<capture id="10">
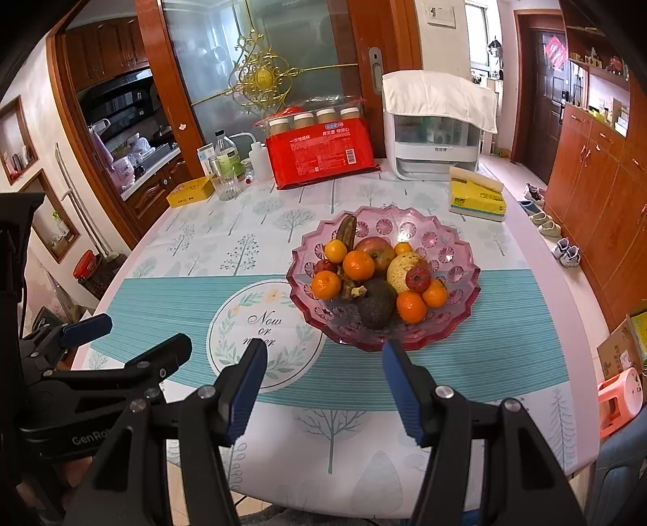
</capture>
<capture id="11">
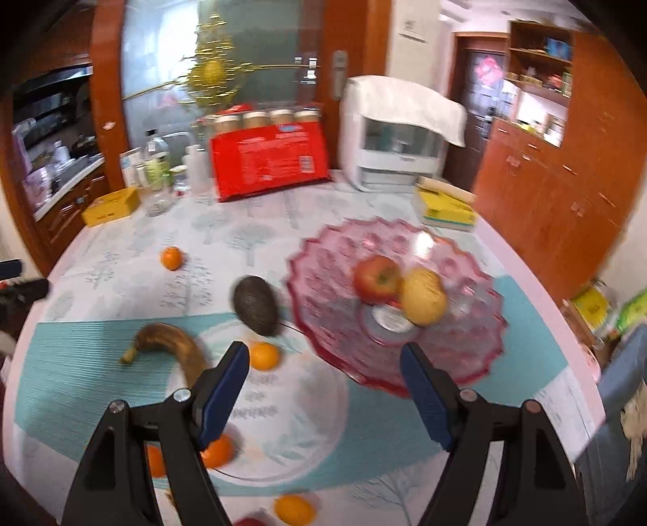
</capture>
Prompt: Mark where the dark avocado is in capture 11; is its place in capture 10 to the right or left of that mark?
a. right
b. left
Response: a

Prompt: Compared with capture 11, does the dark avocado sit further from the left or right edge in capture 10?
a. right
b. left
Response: b

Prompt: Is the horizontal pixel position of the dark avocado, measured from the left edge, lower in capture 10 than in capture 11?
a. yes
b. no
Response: b

